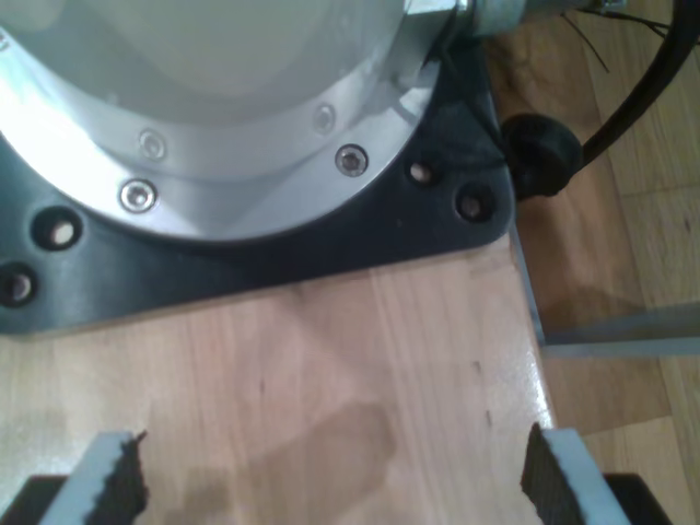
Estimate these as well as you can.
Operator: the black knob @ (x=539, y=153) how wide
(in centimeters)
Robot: Around 2 centimeters
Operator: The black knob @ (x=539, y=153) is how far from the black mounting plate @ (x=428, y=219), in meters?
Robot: Around 0.04 meters
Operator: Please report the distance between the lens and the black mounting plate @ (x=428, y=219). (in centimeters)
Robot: Around 19 centimeters
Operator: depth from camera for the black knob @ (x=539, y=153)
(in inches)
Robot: Around 7 inches
